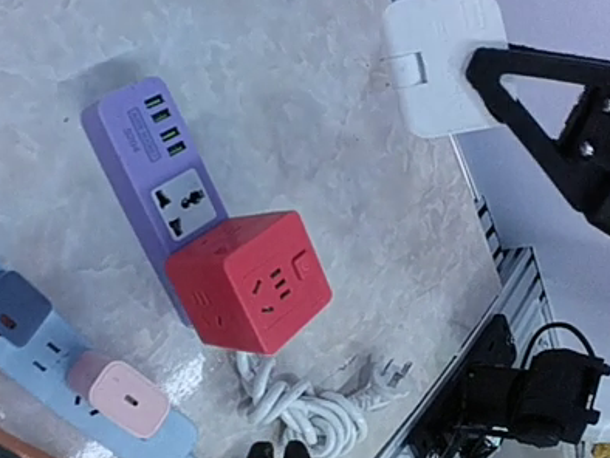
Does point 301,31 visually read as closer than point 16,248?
No

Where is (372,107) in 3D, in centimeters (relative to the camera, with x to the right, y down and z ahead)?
(6.1, -10.9, 48.4)

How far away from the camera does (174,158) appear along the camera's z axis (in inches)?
12.46

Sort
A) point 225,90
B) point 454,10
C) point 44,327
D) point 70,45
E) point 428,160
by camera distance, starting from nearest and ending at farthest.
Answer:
point 454,10
point 44,327
point 70,45
point 225,90
point 428,160

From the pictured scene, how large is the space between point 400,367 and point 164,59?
33.4 centimetres

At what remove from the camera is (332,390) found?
0.432 metres

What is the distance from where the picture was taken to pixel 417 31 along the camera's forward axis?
8.80 inches

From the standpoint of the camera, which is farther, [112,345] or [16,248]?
[112,345]

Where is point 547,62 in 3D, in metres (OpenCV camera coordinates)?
(0.099, -0.065, 0.200)

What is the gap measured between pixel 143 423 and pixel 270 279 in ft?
0.323

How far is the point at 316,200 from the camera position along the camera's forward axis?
43.3cm

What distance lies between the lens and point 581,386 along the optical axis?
1.453ft

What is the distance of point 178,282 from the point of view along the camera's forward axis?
299 mm

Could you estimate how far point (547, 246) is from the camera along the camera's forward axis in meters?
0.664

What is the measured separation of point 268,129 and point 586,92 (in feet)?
0.822

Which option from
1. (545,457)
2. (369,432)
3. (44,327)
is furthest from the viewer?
(545,457)

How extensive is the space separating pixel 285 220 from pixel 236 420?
16.5cm

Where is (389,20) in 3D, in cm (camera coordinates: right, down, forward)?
(3.8, -9.0, 22.6)

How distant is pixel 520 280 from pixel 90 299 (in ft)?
1.744

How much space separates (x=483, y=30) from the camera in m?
0.216

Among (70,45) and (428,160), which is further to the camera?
(428,160)

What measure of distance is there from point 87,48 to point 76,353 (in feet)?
0.609

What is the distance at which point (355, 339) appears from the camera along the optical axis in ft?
1.484
